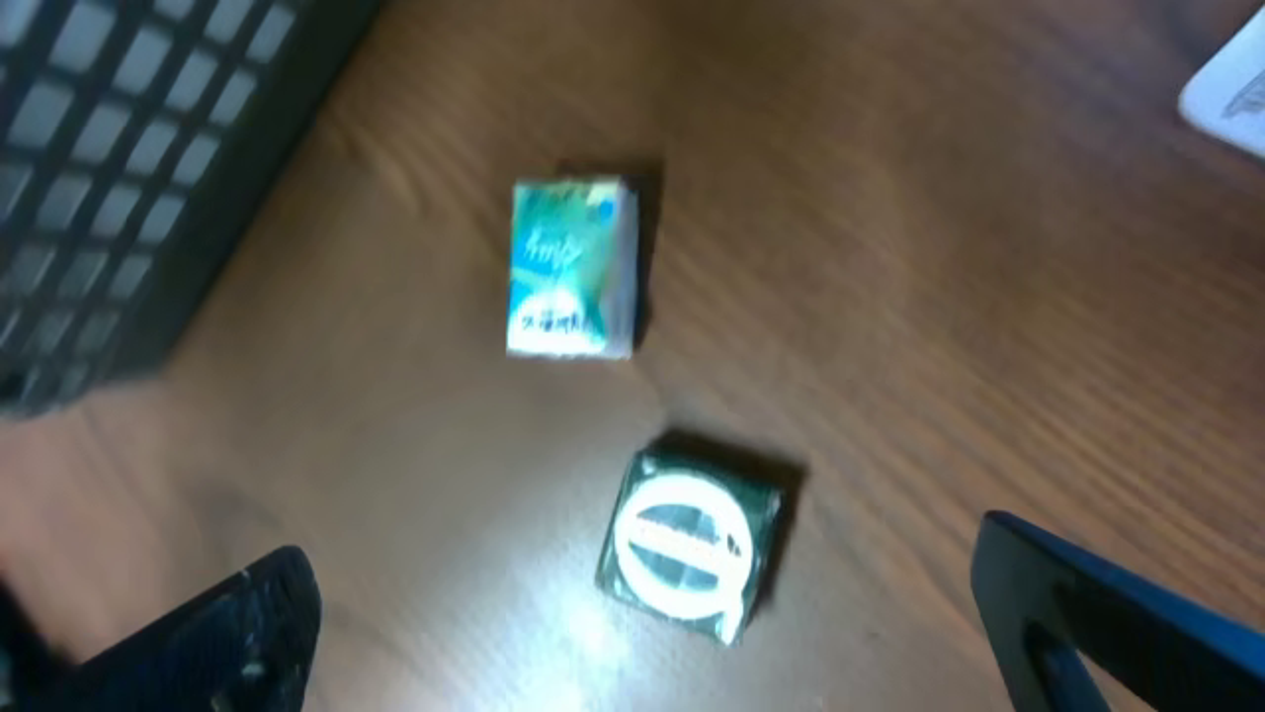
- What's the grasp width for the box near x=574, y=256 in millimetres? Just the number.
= 54
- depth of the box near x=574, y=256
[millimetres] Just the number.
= 266
